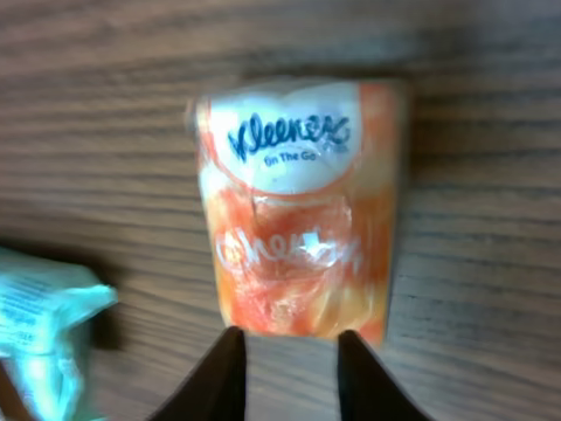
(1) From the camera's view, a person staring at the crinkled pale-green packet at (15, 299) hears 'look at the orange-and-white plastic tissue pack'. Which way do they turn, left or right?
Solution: right
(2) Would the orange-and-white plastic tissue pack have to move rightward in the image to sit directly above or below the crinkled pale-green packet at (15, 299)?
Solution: no
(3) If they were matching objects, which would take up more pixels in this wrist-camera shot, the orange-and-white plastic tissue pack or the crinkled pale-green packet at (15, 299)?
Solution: the orange-and-white plastic tissue pack
